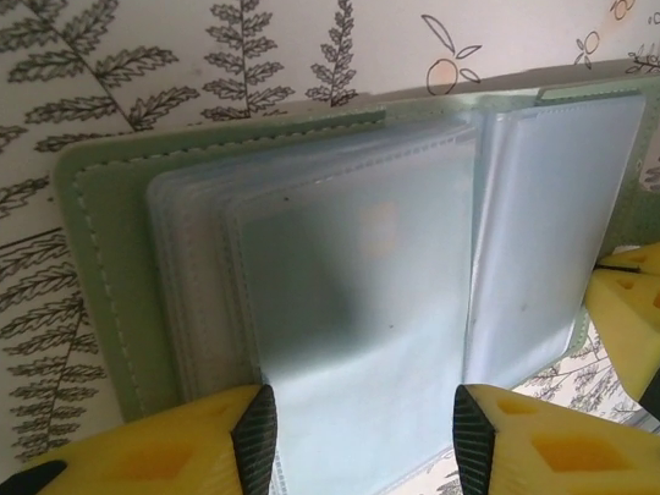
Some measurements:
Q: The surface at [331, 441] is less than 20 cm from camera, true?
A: Yes.
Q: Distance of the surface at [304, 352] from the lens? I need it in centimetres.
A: Approximately 9.3 cm.
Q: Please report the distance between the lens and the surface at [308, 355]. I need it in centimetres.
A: I'd estimate 9.4 cm.
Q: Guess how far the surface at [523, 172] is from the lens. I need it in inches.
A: I'd estimate 4.5 in.
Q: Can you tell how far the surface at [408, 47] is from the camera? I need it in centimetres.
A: Its depth is about 9.2 cm.
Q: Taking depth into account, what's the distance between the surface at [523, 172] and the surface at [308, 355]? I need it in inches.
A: 2.7 in
